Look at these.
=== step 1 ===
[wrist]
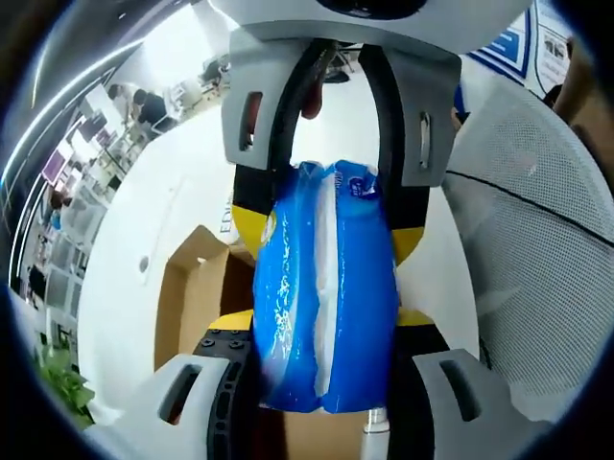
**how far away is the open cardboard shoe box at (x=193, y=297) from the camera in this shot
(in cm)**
23.6 centimetres

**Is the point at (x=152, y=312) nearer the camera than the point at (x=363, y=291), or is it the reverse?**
The point at (x=363, y=291)

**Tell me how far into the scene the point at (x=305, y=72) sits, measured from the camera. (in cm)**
6.6 centimetres

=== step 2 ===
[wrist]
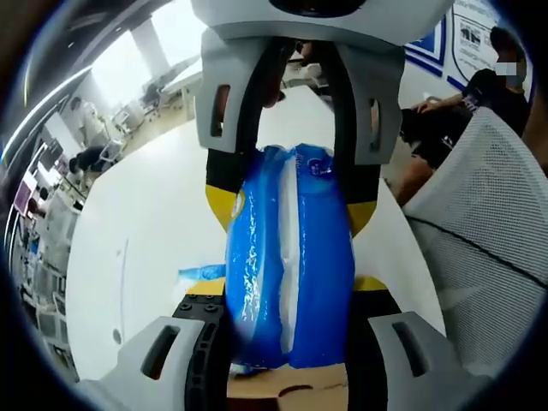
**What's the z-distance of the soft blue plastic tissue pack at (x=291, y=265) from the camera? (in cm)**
7.4 centimetres

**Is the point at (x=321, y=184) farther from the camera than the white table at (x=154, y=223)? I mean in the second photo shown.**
No

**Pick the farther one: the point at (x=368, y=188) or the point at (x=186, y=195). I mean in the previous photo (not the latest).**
The point at (x=186, y=195)

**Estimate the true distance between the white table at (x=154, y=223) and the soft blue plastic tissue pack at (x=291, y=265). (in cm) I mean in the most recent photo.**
37.2 centimetres

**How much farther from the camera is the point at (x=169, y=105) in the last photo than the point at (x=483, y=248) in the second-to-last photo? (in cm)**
294.7 centimetres

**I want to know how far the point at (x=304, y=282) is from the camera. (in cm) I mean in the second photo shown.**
7.0 centimetres

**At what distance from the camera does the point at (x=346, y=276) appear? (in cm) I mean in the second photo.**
7.4 centimetres

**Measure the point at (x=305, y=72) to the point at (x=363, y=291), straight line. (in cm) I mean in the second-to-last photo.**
9.1 centimetres

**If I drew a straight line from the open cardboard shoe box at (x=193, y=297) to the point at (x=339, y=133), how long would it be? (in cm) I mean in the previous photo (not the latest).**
39.8 centimetres

